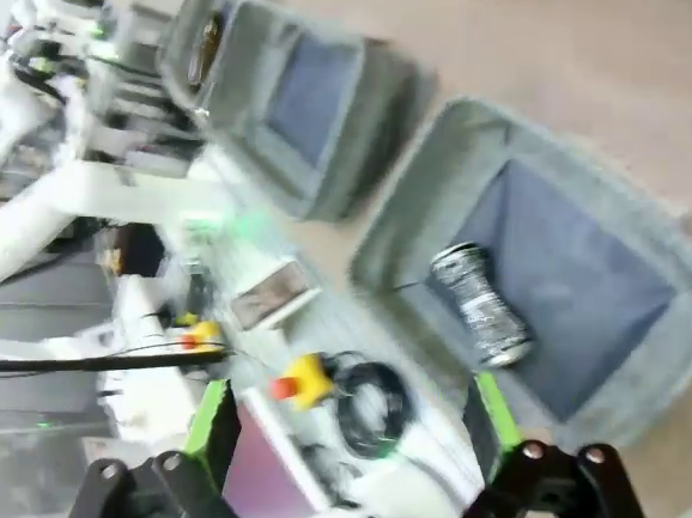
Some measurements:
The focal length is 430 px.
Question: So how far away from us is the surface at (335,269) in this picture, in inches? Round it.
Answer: 22 inches or so.

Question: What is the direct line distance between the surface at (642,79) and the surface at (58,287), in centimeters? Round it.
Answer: Roughly 420 centimeters in a straight line.

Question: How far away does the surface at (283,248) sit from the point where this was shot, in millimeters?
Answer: Looks like 835 millimeters.

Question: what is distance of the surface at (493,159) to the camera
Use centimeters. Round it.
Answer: 39 centimeters.

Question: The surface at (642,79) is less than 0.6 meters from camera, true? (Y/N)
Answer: Y

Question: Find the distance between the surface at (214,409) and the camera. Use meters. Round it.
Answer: Looks like 0.12 meters.

